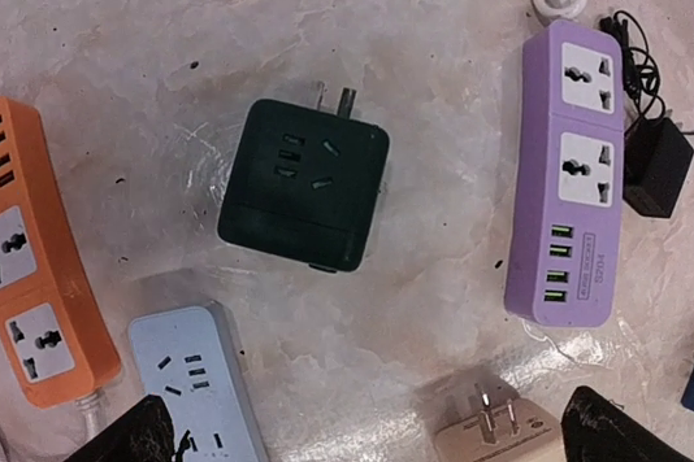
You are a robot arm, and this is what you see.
Is it wrong to say the purple power strip at 569,188 isn't to the left of the black cube adapter at 306,174?
no
On a slide of this picture viewed from its printed side, which way from the beige cube adapter at 503,454 is the black cube adapter at 306,174, left or right?
left
If this image were projected onto a see-through screen, is the purple power strip at 569,188 on the left or right for viewers behind the screen?
left
